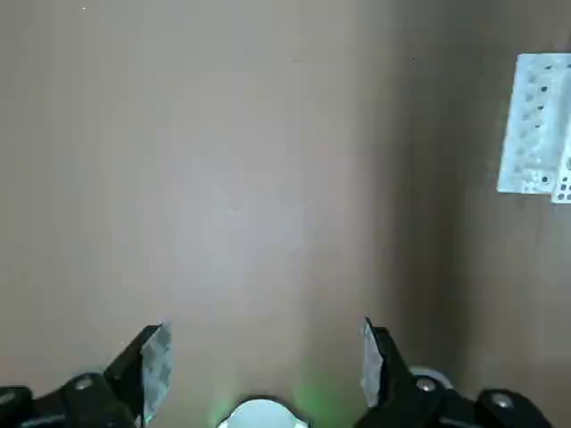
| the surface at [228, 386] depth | 28.0 inches |
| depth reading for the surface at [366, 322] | 25.7 inches |
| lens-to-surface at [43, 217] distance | 25.4 inches |
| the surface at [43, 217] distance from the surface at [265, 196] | 16.6 inches |
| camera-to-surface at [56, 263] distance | 26.2 inches |
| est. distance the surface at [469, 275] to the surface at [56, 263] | 30.8 inches |
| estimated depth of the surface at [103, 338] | 27.5 inches |
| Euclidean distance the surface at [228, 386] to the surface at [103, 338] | 10.7 inches |
